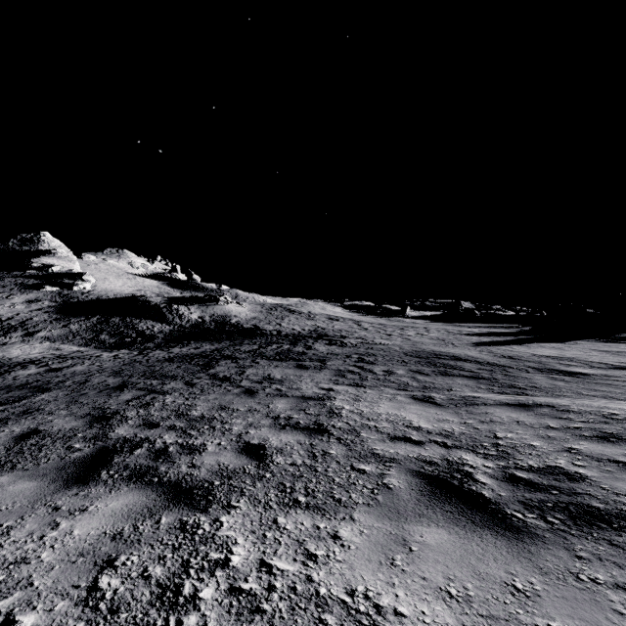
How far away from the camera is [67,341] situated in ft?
85.1

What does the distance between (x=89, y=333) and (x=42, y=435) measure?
1129 inches

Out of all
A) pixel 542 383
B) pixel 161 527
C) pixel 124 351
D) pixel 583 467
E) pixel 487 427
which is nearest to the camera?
pixel 161 527

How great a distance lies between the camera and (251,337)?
25.8 meters

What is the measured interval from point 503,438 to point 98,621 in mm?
4441

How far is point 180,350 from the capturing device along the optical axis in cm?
1933

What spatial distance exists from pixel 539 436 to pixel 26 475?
6355 mm

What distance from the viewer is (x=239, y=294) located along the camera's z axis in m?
76.2

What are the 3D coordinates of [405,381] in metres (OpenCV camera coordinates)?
(2.71, 2.02, 9.16)

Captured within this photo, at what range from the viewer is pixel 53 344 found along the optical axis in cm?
2444

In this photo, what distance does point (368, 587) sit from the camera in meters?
1.74

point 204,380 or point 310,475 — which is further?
point 204,380

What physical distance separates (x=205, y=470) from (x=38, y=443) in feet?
10.7

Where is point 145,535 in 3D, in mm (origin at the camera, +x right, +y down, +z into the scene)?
(-1247, 1654, 2326)

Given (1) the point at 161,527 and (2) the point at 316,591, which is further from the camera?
(1) the point at 161,527

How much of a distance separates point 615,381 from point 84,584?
42.3 feet

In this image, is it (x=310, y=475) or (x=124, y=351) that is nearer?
(x=310, y=475)

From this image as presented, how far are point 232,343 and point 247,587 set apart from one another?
21.1 meters

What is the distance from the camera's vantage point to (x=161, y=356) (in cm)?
1648

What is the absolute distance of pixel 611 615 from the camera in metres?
1.51

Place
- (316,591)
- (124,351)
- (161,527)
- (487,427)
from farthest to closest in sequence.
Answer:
(124,351) > (487,427) > (161,527) > (316,591)

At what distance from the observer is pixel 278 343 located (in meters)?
20.7

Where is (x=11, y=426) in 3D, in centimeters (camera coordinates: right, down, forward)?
(-560, 212, 581)
